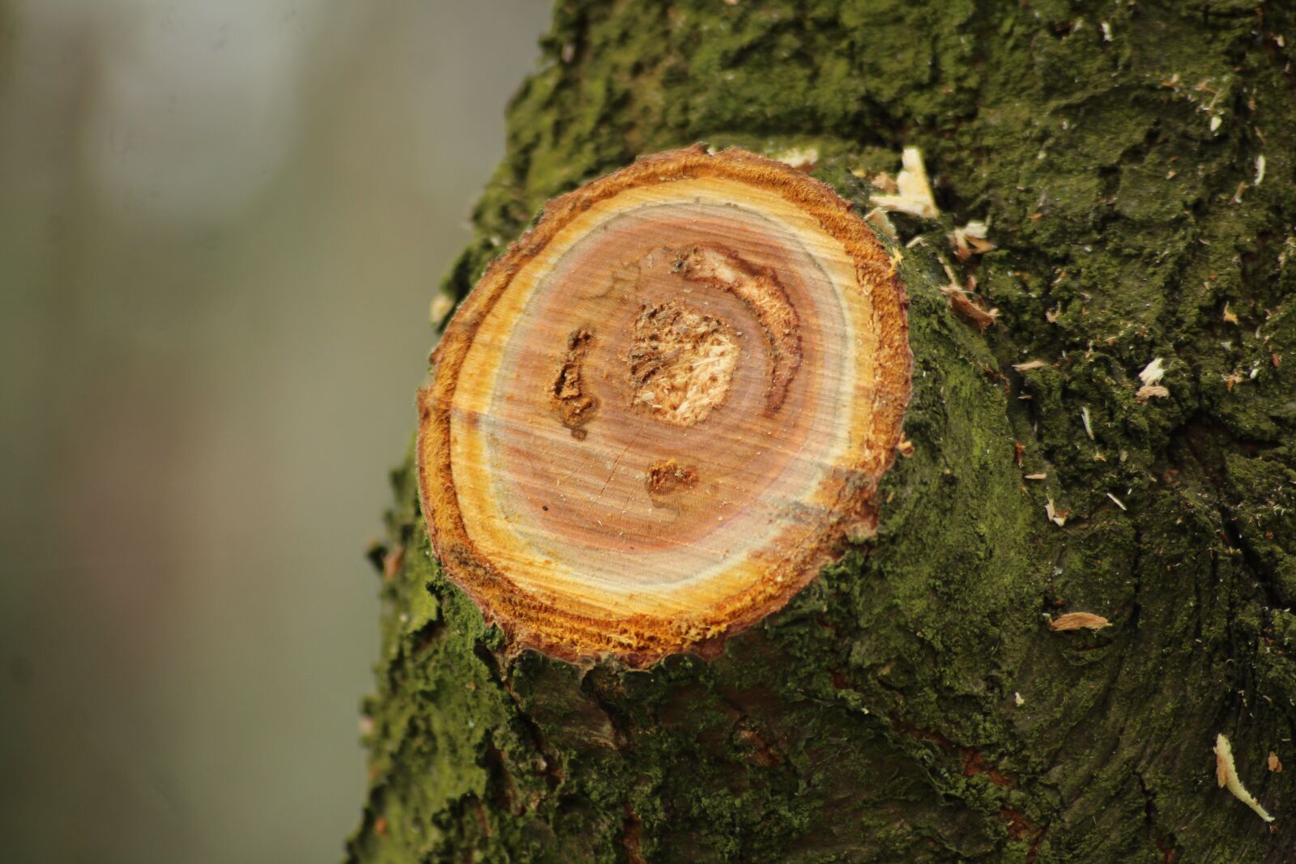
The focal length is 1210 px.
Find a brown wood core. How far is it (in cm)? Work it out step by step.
Pixel: (664, 408)
Opposite edges: (489, 618), (835, 194)
Size in pixels = sqrt((835 - 489)**2 + (618 - 194)**2) = 547 px
Actual size ~ 9.6 cm
Distance from the camera = focal length * actual size / size in pixels = 1210 * 9.6 / 547 = 21.2 cm
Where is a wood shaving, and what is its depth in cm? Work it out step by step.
Pixel: (1233, 779)
Opposite edges: (1216, 736), (1267, 822)
Size in pixels = sqrt((1267 - 1216)**2 + (822 - 736)**2) = 100 px
Actual size ~ 1.9 cm
Distance from the camera = focal length * actual size / size in pixels = 1210 * 1.9 / 100 = 23.0 cm
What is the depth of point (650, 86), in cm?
28.9
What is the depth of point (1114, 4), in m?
0.257
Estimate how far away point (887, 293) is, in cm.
20.7
